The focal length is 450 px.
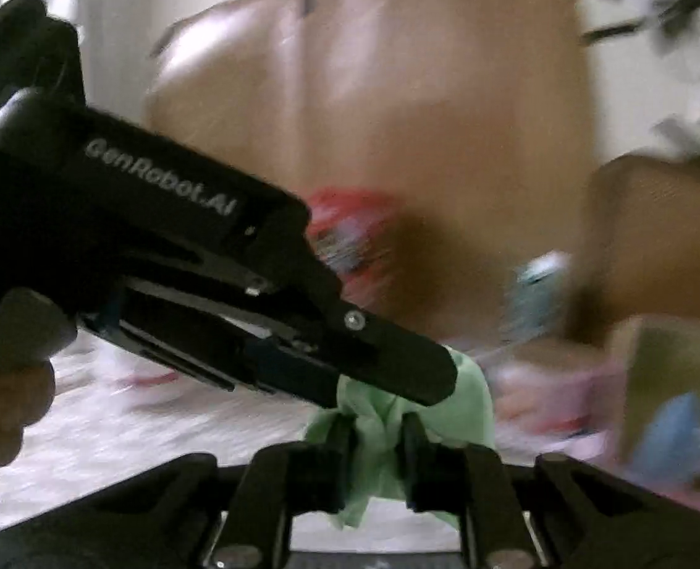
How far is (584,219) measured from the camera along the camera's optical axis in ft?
1.625

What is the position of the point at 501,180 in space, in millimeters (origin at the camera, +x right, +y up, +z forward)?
(187, 131, 539)

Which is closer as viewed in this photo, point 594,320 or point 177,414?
point 177,414

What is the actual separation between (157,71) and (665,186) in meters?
0.883

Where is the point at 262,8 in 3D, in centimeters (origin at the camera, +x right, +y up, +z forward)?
(-15.2, 46.6, 66.7)

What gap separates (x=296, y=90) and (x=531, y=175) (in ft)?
1.227

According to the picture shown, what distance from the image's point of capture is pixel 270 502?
67mm

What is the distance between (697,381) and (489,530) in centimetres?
44.4

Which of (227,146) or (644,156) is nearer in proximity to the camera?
(644,156)

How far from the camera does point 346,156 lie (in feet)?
2.102

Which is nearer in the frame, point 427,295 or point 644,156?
point 644,156

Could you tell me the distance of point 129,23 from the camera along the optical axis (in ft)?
2.704

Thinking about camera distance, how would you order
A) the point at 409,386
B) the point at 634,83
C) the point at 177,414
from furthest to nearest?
the point at 634,83 → the point at 177,414 → the point at 409,386

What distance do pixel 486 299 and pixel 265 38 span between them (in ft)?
1.767

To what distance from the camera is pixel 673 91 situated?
0.419 m

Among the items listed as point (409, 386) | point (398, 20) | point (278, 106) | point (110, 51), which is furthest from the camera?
point (110, 51)

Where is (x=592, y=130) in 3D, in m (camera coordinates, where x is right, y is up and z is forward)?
(0.286, 0.190, 0.473)

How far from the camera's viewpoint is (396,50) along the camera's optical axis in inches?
22.62

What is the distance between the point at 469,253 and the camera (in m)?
0.576

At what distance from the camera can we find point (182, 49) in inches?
29.82

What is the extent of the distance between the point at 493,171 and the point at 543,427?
336mm

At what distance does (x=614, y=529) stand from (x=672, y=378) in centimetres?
42.7

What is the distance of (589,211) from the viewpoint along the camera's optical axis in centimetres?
49.0
